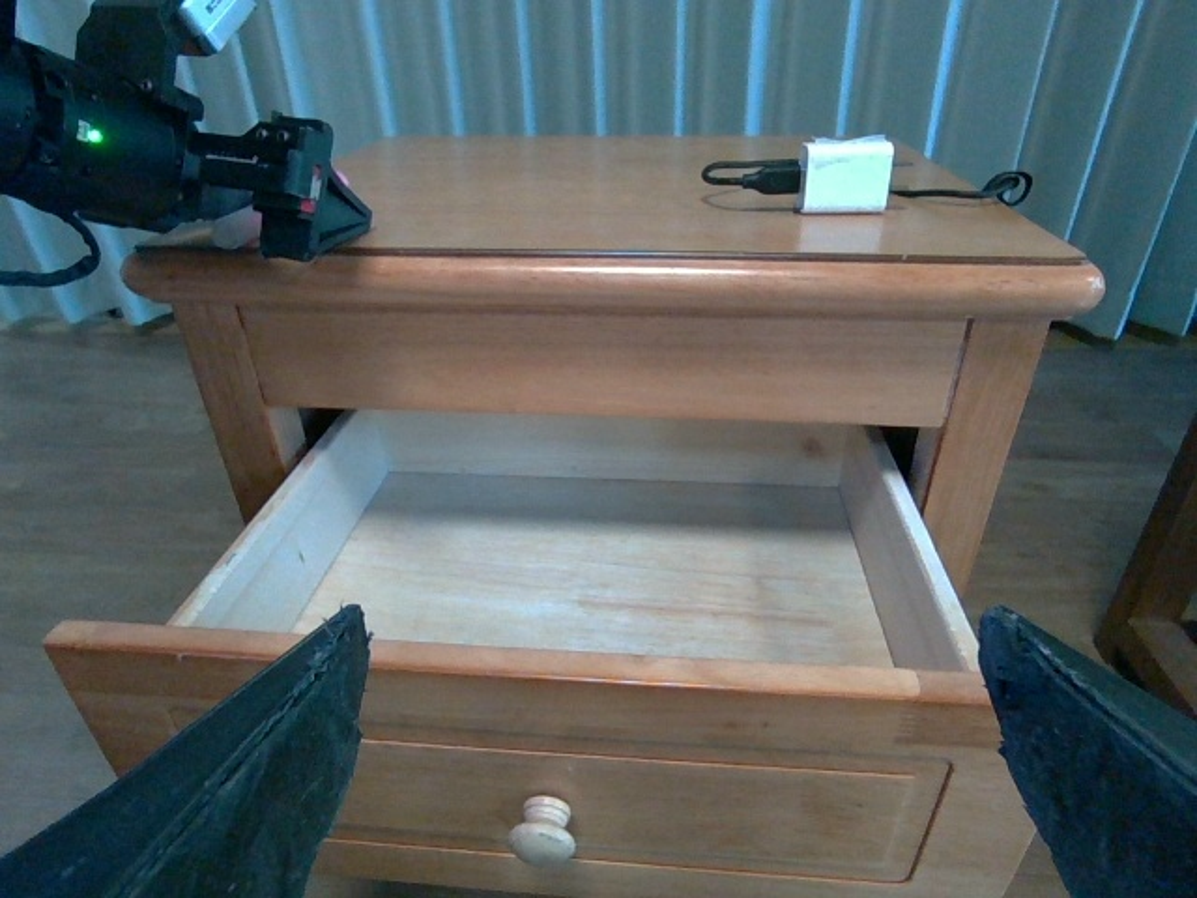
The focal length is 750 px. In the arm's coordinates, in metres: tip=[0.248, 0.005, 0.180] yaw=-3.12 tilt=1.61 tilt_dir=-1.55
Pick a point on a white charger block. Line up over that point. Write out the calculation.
White charger block: pixel (846, 176)
Going straight down, the gripper lands: below the image
Offset right in the image ≈ 0.128 m
Offset up in the image ≈ 0.356 m
Image right, in the arm's axes = (cos(yaw), sin(yaw)) = (cos(-3.12), sin(-3.12)) = (-1.000, -0.022)
Image up, in the arm's axes = (-sin(yaw), cos(yaw)) = (0.022, -1.000)
Move = offset right × image right + offset up × image up = 0.128 × (-1.000, -0.022) + 0.356 × (0.022, -1.000) = (-0.120, -0.359) m
New position = tip + move = (0.248, 0.005) + (-0.120, -0.359) = (0.128, -0.354) m
Length of the move = √((-0.120)² + (-0.359)²) = 0.379 m
Already lined up (within 0.02 m)? 0.379 ≥ 0.02, so no
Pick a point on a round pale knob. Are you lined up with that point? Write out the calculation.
Round pale knob: pixel (547, 829)
Going straight down, the gripper lands: below the image
Offset right in the image ≈ -0.034 m
Offset up in the image ≈ 0.099 m
Image right, in the arm's axes = (cos(yaw), sin(yaw)) = (cos(-3.12), sin(-3.12)) = (-1.000, -0.022)
Image up, in the arm's axes = (-sin(yaw), cos(yaw)) = (0.022, -1.000)
Move = offset right × image right + offset up × image up = -0.034 × (-1.000, -0.022) + 0.099 × (0.022, -1.000) = (0.036, -0.098) m
New position = tip + move = (0.248, 0.005) + (0.036, -0.098) = (0.284, -0.093) m
Length of the move = √(0.036² + (-0.098)²) = 0.104 m
Lined up (within 0.02 m)? 0.104 ≥ 0.02, so no
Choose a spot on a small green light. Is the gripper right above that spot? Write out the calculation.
Small green light: pixel (90, 135)
Going straight down, the gripper lands: below the image
Offset right in the image ≈ -0.200 m
Offset up in the image ≈ 0.225 m
Image right, in the arm's axes = (cos(yaw), sin(yaw)) = (cos(-3.12), sin(-3.12)) = (-1.000, -0.022)
Image up, in the arm's axes = (-sin(yaw), cos(yaw)) = (0.022, -1.000)
Move = offset right × image right + offset up × image up = -0.200 × (-1.000, -0.022) + 0.225 × (0.022, -1.000) = (0.205, -0.221) m
New position = tip + move = (0.248, 0.005) + (0.205, -0.221) = (0.453, -0.216) m
Length of the move = √(0.205² + (-0.221)²) = 0.301 m
Lined up (within 0.02 m)? 0.301 ≥ 0.02, so no
